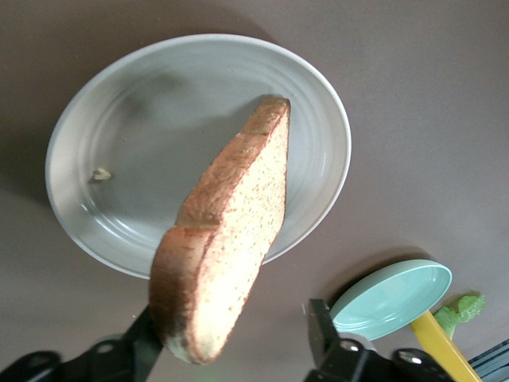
**Question:** Which side, left or right, should the arm veer to deliberately nudge the beige plate near [120, 159]?
(A) left
(B) right
**Answer:** A

**Question:** For the slowest grab of the beige plate near [120, 159], should the gripper parked at the right or left edge of the picture be used?
(A) right
(B) left
**Answer:** A

